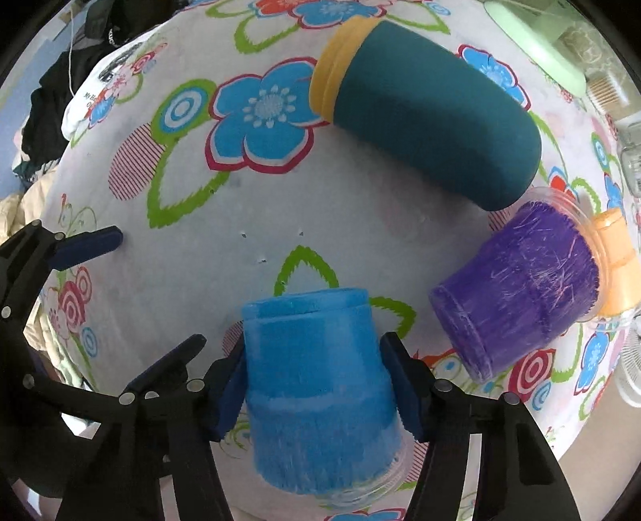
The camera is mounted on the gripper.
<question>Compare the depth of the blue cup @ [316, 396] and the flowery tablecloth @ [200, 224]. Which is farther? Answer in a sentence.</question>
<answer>That would be the flowery tablecloth.</answer>
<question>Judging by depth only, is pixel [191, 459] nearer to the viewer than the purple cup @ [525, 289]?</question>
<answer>yes</answer>
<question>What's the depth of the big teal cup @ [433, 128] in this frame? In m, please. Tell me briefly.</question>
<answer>0.079 meters from the camera.</answer>
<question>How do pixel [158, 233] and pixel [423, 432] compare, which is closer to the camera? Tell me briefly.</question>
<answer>Going with pixel [423, 432].</answer>
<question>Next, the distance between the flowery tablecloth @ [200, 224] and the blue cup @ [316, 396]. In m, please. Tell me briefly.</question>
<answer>Around 0.110 meters.</answer>
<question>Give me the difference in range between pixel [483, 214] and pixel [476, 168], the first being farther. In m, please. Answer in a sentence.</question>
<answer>Pixel [483, 214] is 0.038 meters farther back.</answer>
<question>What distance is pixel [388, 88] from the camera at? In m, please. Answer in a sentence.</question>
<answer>It's 0.074 meters away.</answer>
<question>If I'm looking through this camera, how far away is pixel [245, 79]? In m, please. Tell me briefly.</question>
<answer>0.122 meters from the camera.</answer>
